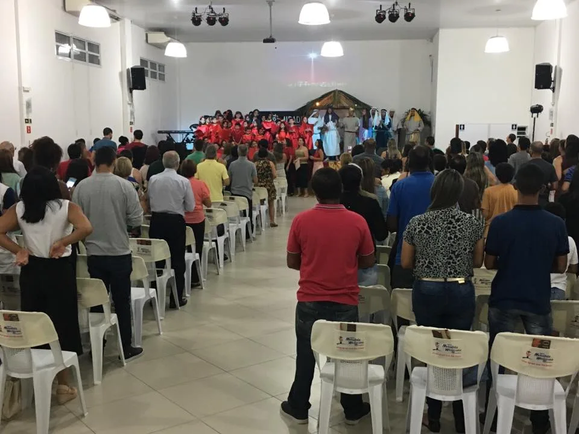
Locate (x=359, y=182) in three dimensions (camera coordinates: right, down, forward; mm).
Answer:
(460, -223, 3959)

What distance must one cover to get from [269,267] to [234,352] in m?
2.85

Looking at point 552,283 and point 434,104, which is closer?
point 552,283

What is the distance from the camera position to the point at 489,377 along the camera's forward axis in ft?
11.4

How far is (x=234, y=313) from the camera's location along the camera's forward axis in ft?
18.4

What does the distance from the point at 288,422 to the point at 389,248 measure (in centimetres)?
179

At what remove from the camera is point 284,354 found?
457 cm

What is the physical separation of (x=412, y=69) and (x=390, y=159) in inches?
399

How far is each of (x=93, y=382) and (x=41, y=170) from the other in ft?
4.81

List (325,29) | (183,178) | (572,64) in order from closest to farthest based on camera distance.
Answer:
(183,178) → (572,64) → (325,29)

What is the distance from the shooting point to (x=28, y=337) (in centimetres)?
313

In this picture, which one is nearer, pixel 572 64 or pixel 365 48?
pixel 572 64

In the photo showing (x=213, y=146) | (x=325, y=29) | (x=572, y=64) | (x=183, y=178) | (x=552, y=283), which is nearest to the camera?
(x=552, y=283)

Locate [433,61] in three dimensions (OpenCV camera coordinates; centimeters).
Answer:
(376, -404, 1571)

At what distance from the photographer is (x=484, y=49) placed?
562 inches

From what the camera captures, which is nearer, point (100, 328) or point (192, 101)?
point (100, 328)

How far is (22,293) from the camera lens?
3.57 metres

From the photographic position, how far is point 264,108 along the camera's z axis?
17.2m

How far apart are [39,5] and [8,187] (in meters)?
6.02

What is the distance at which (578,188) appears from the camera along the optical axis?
180 inches

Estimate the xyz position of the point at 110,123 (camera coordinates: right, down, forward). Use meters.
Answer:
(-3.60, -1.88, 12.12)

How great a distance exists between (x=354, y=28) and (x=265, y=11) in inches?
121

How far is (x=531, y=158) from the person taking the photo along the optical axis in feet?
22.1
